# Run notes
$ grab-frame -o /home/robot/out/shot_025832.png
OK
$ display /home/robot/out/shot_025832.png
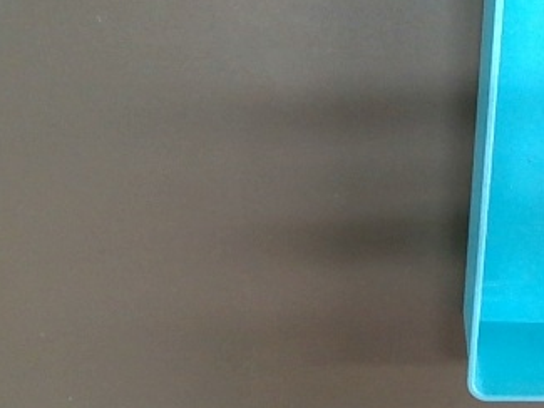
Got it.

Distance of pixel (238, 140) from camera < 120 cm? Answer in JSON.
{"answer": true}

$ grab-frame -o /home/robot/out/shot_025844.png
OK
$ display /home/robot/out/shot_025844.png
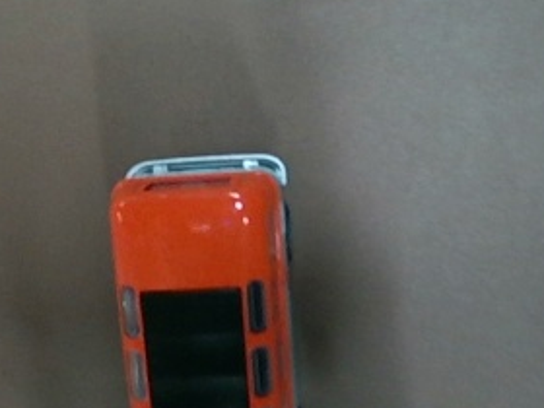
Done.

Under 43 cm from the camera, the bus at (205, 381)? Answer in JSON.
{"answer": true}

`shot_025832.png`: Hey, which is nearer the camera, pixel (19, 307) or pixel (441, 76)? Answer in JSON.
{"answer": "pixel (441, 76)"}

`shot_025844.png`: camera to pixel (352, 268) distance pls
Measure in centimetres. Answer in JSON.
{"answer_cm": 24.7}

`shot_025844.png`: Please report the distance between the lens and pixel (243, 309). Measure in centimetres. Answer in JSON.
{"answer_cm": 19.1}

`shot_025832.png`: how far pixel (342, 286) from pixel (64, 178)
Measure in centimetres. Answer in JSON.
{"answer_cm": 23.5}

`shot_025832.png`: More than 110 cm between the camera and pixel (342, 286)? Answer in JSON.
{"answer": false}

